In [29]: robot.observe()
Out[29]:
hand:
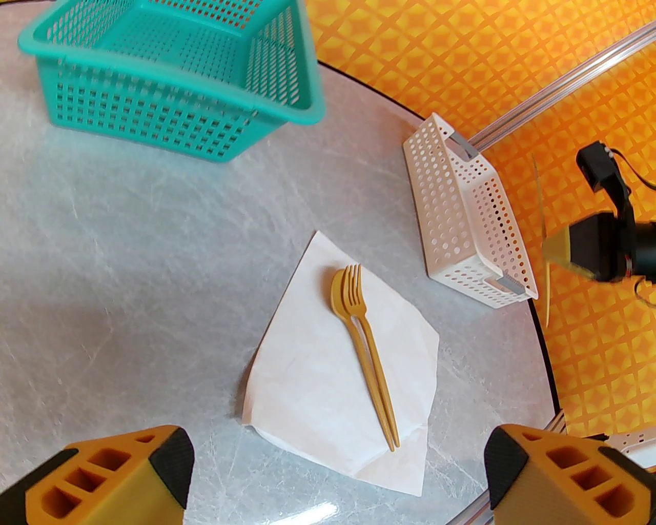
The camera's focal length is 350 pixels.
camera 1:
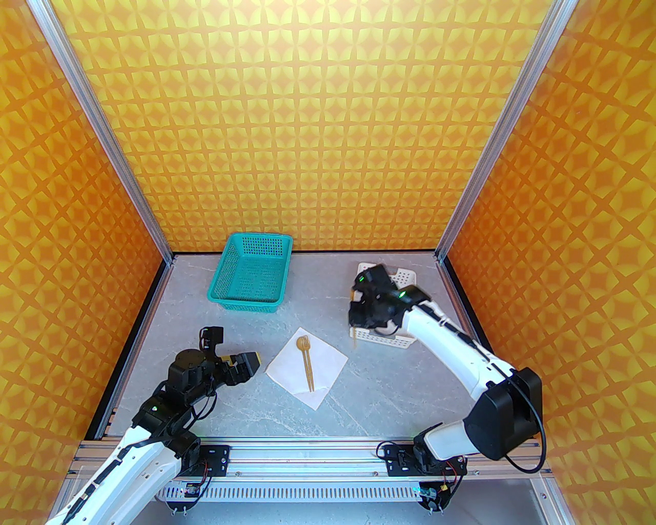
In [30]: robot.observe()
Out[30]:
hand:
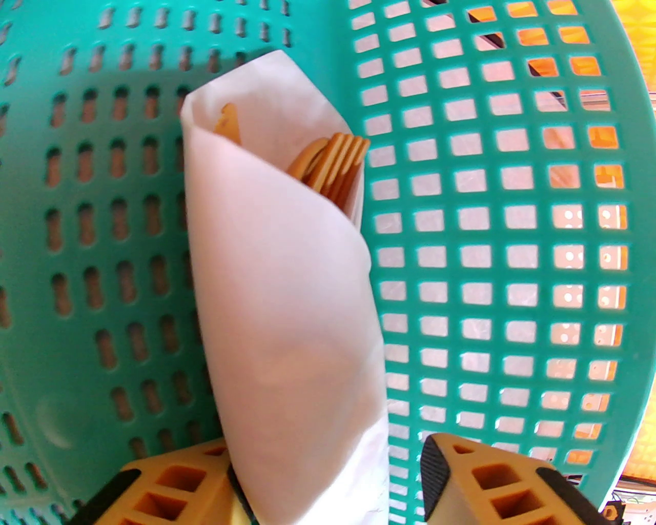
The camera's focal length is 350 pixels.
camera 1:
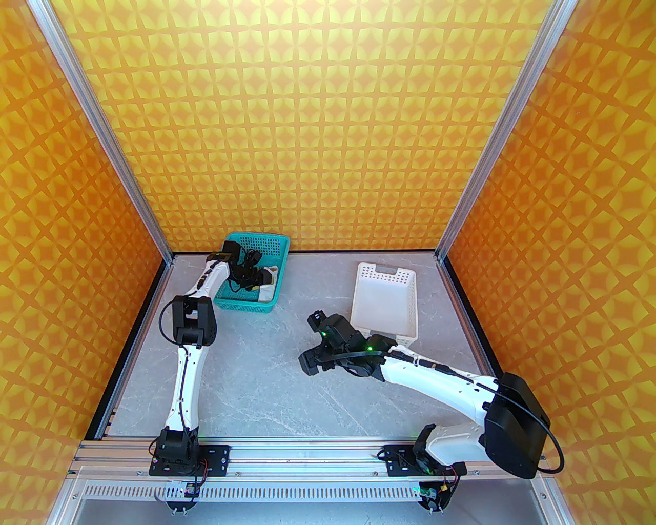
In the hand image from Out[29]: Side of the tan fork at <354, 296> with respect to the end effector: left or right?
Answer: Right
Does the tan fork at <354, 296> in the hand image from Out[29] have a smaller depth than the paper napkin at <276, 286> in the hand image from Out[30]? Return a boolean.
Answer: False
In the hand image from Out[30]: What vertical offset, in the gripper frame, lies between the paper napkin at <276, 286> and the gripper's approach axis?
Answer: Up by 0.051 m
